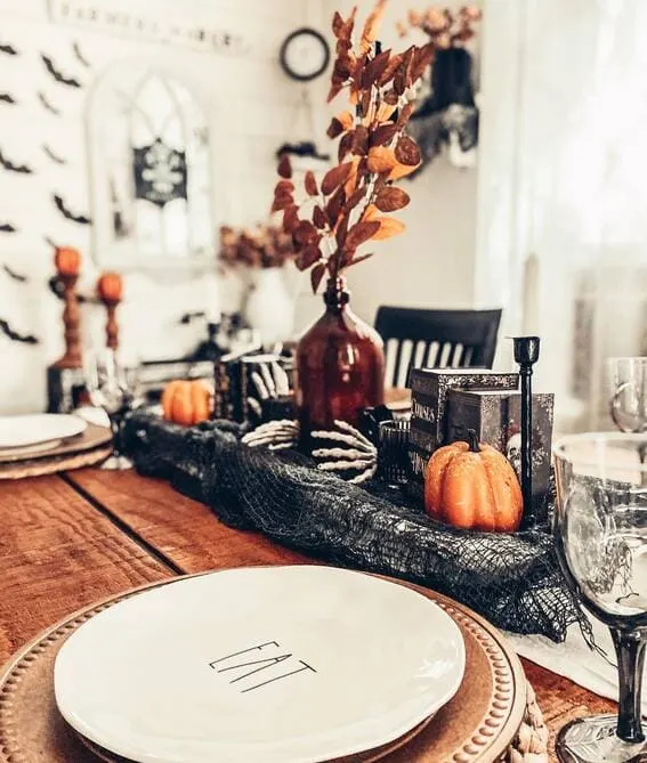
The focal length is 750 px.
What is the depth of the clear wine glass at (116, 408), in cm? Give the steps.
Edges: (105, 348), (128, 469)
Real span ≈ 23.0 cm
Span in the image = sqrt((128 - 105)^2 + (469 - 348)^2) = 123 px
Distance = focal length * real span / span in the image = 750 * 23.0 / 123 = 140.2 cm
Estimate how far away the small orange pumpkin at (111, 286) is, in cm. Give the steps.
Edges: (110, 272), (110, 304)
Real span ≈ 13.6 cm
Span in the image = 304 - 272 = 32 px
Distance = focal length * real span / span in the image = 750 * 13.6 / 32 = 318.8 cm
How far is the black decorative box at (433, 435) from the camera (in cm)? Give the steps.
Edges: (414, 369), (413, 487)
Real span ≈ 13.7 cm
Span in the image = sqrt((414 - 413)^2 + (487 - 369)^2) = 118 px
Distance = focal length * real span / span in the image = 750 * 13.7 / 118 = 87.1 cm
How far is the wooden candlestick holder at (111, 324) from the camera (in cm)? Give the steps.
Edges: (111, 303), (112, 350)
Real span ≈ 19.8 cm
Span in the image = sqrt((112 - 111)^2 + (350 - 303)^2) = 47 px
Distance = focal length * real span / span in the image = 750 * 19.8 / 47 = 316.0 cm
